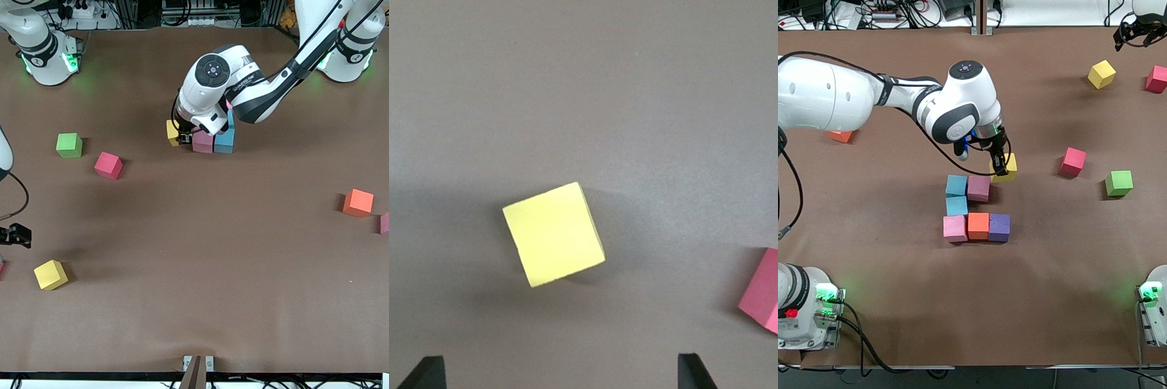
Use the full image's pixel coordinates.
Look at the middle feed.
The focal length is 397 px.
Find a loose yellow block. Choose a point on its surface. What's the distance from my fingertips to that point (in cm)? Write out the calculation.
Where the fingertips would meet: at (562, 359), depth ≈ 16.4 cm
Loose yellow block: at (553, 234), depth ≈ 28.9 cm
Forward = object depth - fingertip depth = 28.9 - 16.4 = 12.5 cm
Right of the fingertips ≈ -1.4 cm
Down from the fingertips ≈ -4.6 cm
Total distance = √(forward² + right² + down²) = √(12.5² + (-1.4)² + (-4.6)²) = 13.4 cm
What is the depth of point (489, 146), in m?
0.349
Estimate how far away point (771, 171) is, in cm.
34.2
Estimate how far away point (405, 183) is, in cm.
35.2
